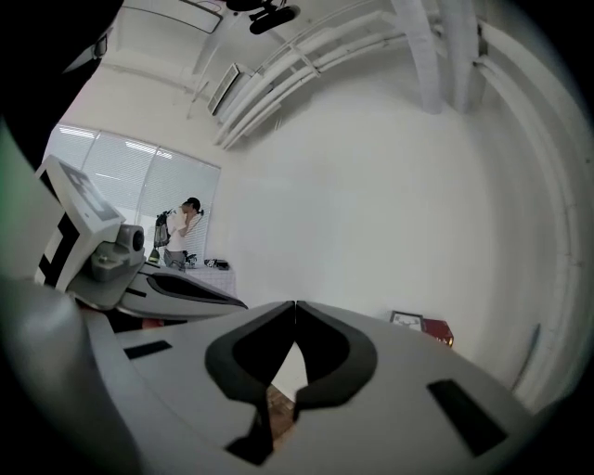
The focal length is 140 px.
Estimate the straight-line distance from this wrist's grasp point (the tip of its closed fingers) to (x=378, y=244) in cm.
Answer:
74.9

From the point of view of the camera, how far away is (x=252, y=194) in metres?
1.726

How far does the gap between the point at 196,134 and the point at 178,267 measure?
220.0 cm

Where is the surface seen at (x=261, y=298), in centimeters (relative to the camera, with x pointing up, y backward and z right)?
(-64.4, -132.6, -36.7)

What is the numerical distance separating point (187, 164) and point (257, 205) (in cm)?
152.1

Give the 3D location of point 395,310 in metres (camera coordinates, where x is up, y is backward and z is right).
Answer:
(-0.390, -0.583, 0.507)

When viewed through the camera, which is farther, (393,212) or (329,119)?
(329,119)

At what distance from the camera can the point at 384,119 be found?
2.352 ft

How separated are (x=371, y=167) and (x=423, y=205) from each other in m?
0.387

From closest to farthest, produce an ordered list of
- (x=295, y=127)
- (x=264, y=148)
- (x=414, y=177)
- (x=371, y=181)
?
1. (x=414, y=177)
2. (x=371, y=181)
3. (x=295, y=127)
4. (x=264, y=148)

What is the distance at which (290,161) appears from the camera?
130.7cm

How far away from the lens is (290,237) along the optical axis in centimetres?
115.4

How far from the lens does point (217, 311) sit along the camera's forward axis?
0.085 metres

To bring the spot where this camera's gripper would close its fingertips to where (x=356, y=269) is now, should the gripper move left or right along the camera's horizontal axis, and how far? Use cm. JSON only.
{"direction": "right", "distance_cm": 35.3}

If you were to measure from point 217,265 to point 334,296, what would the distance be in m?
1.647

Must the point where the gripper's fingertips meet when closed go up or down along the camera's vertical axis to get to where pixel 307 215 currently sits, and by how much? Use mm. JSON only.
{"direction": "up", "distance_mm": 201}

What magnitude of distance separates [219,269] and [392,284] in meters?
1.860

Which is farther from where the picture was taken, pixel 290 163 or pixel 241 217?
pixel 241 217

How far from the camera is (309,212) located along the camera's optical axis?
1061mm

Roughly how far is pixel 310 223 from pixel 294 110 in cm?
154.9

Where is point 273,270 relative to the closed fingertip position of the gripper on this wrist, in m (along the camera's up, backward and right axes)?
(-0.273, -1.144, -0.214)

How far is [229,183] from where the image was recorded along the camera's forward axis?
2278mm

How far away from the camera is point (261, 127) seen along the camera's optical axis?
2.012m

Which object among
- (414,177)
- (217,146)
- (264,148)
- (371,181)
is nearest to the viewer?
(414,177)

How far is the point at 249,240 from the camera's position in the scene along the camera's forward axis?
160.9cm

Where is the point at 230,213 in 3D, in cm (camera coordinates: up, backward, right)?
(34.5, -215.3, -109.4)

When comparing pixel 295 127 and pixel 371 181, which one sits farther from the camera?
pixel 295 127
